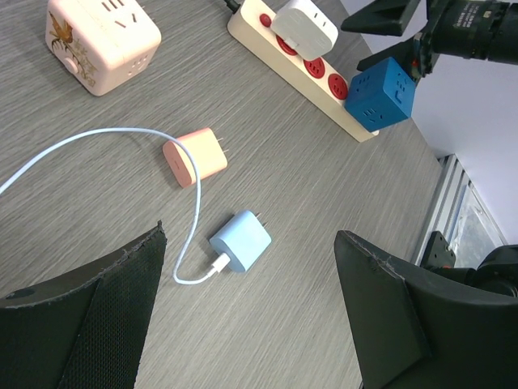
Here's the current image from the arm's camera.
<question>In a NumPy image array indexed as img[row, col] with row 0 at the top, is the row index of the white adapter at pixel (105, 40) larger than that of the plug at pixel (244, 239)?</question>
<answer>no</answer>
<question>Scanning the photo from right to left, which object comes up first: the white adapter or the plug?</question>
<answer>the plug</answer>
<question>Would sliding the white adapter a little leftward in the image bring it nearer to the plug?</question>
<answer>no</answer>
